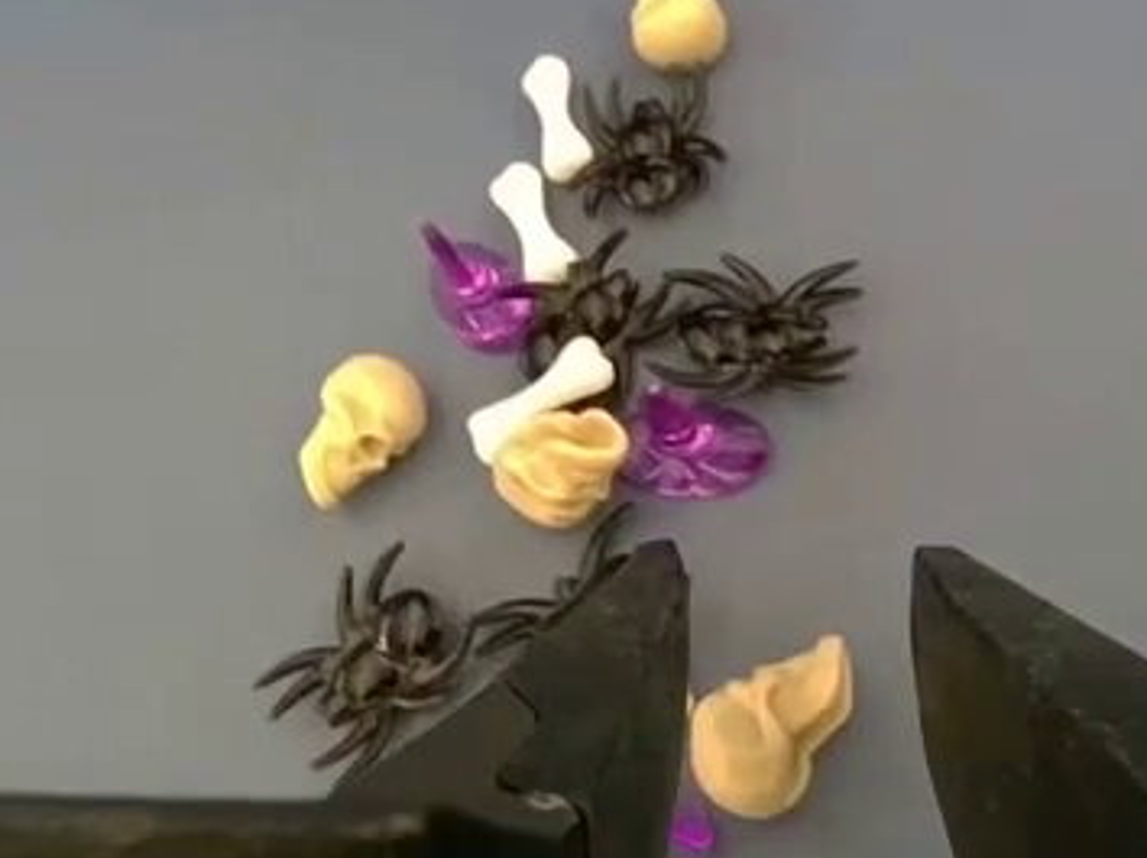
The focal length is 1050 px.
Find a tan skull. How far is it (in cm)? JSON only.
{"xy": [769, 739], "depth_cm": 12.4}
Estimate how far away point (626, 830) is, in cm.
7.1
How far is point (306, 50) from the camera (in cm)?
21.3
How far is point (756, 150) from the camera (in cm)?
17.4
